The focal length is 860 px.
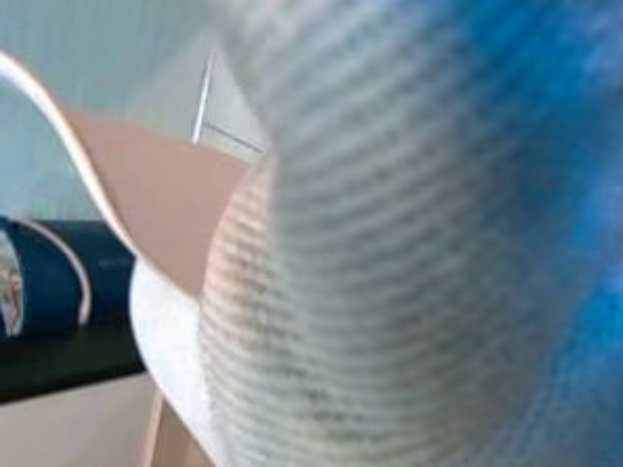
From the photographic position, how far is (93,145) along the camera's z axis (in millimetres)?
636

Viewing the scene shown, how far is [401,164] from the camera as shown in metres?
0.05

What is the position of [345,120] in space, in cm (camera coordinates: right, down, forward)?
(0.2, -0.7, 5.4)

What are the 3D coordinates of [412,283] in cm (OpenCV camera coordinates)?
(0.7, 0.3, 5.6)

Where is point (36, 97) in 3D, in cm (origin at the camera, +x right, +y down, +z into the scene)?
(-19.2, -9.5, 62.5)

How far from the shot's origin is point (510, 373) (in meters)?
0.06

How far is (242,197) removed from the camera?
63 millimetres

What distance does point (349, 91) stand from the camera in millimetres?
54

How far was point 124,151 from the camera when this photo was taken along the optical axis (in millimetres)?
682

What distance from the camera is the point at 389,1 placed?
5.2 cm

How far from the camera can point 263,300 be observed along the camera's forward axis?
61 millimetres

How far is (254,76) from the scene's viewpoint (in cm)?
5.7
